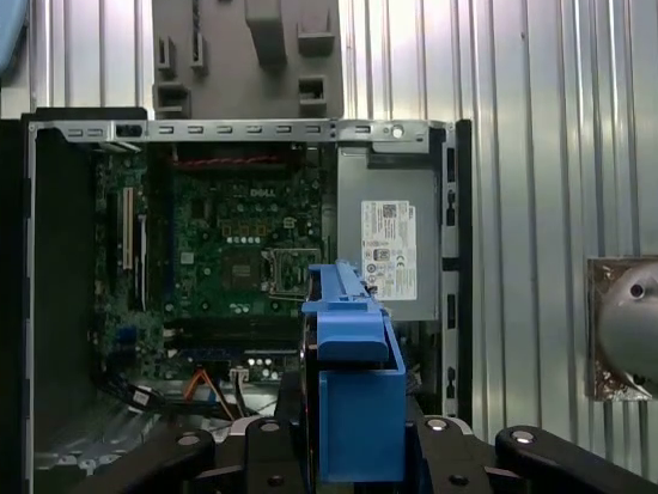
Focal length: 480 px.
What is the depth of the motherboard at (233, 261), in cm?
51.5
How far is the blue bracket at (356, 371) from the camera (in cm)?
12.7
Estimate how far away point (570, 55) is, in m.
0.54
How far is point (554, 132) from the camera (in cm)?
53.9
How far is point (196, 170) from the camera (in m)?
0.38
